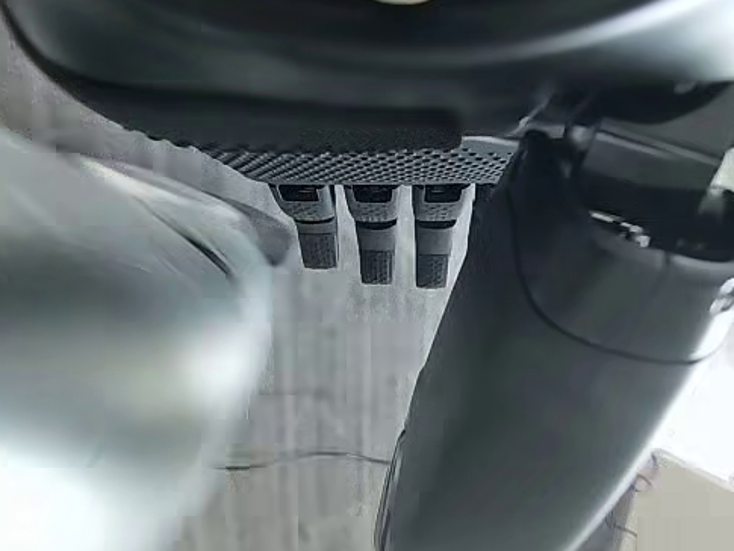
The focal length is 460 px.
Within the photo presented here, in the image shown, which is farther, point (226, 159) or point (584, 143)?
point (226, 159)

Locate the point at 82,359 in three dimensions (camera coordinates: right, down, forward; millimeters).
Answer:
(-69, 20, 120)

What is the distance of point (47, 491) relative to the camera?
0.157 meters

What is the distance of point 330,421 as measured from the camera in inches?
35.29

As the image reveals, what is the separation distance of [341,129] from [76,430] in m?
0.102

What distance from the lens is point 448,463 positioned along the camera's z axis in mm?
92

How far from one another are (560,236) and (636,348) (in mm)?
21

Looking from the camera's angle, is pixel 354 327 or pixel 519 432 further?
pixel 354 327

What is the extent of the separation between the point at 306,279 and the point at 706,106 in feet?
2.399

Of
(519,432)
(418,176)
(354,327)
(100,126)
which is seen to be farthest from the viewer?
(354,327)

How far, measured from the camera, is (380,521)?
117 millimetres

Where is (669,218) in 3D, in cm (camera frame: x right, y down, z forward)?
(4.2, -0.8, 5.9)

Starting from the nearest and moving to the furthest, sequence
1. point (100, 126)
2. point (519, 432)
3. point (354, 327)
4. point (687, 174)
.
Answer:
1. point (687, 174)
2. point (519, 432)
3. point (100, 126)
4. point (354, 327)

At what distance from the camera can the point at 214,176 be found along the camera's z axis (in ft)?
2.255

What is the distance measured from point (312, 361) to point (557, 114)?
800 mm

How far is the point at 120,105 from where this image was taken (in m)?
0.065

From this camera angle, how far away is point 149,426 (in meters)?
0.143

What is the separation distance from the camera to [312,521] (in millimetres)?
962

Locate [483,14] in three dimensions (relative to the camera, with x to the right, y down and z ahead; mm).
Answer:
(12, -28, 47)

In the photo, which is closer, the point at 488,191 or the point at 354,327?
the point at 488,191

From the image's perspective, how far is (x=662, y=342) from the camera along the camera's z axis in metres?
0.064

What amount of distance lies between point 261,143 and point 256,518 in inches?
37.64

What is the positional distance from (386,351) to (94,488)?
74.6cm
